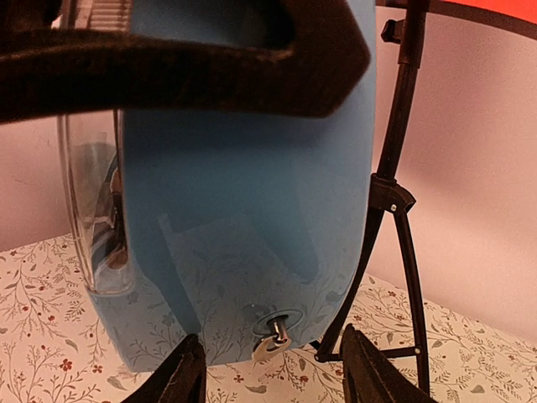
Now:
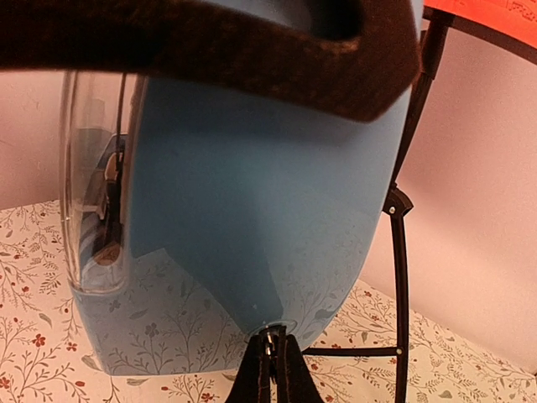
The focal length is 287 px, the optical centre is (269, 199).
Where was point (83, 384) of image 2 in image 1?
[109, 402]
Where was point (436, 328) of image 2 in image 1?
[465, 321]
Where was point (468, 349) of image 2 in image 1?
[500, 340]
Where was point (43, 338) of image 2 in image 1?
[70, 363]
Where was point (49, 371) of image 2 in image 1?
[76, 393]
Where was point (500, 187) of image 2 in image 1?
[513, 169]
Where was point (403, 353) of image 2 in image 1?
[422, 351]
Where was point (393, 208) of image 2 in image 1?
[394, 206]
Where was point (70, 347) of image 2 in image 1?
[95, 369]
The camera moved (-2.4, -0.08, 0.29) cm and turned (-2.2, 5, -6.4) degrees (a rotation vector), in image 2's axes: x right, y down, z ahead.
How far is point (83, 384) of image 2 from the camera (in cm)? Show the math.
In image 1: (109, 402)
Lens distortion: too large to triangulate
Depth ≈ 22.7 cm
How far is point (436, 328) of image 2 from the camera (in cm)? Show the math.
In image 1: (465, 321)
Lens distortion: too large to triangulate
Depth ≈ 49.8 cm
